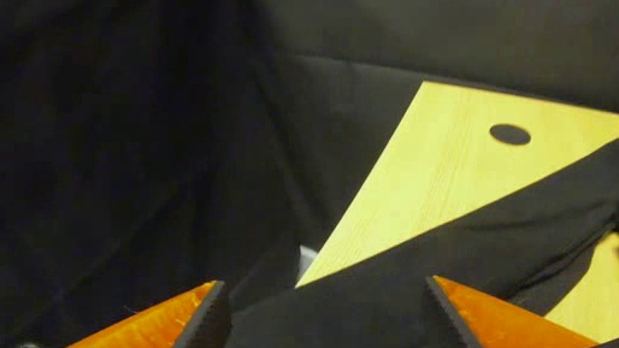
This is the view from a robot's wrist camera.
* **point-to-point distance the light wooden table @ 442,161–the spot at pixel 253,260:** 0.625 metres
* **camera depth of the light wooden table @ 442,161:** 0.359 metres
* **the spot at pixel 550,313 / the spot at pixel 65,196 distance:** 0.470 metres
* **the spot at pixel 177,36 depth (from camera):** 0.485 metres
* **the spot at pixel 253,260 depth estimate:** 0.871 metres
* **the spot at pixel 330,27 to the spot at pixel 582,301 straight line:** 0.613 metres
